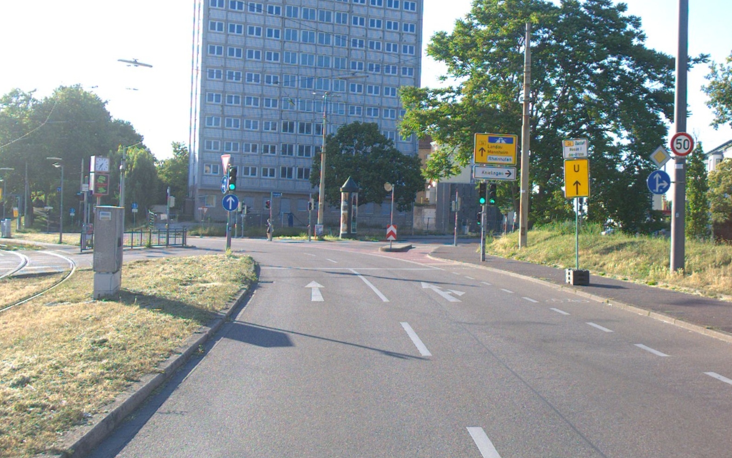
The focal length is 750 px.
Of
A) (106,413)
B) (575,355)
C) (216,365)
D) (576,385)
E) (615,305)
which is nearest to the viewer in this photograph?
(106,413)

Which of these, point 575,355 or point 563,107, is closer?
point 575,355

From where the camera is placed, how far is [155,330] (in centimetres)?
970

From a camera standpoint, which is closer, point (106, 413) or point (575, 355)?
point (106, 413)

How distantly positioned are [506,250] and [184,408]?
2943 cm

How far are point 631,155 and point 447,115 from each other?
1271 centimetres

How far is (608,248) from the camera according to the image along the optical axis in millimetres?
25308

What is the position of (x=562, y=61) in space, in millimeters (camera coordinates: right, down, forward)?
(15630, -12686, 59096)

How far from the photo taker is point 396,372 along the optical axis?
7805 millimetres

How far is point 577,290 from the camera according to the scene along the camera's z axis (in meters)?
16.8

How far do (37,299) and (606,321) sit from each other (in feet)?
33.8

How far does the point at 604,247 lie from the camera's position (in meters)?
25.5

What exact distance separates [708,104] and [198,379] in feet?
71.8

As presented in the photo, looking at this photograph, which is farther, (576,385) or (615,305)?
(615,305)

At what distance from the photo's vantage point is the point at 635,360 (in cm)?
867

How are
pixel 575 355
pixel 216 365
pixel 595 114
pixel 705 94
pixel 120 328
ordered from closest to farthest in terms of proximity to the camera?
pixel 216 365 < pixel 575 355 < pixel 120 328 < pixel 705 94 < pixel 595 114

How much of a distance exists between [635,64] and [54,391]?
5166 centimetres

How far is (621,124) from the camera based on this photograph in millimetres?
47021

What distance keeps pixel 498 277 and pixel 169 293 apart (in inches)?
418

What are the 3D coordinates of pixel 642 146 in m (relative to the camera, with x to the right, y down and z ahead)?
(17.62, -4.98, 47.34)

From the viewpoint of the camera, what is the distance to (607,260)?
2337 centimetres

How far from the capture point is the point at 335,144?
79.9 m

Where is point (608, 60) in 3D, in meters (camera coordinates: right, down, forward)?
(17.30, -11.39, 52.79)
